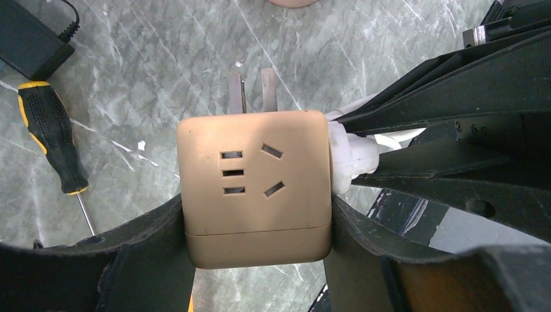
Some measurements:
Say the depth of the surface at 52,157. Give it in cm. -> 20.2 centimeters
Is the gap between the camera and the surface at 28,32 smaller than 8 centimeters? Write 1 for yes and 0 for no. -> 0
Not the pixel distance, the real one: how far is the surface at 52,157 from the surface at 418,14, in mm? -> 383 millimeters
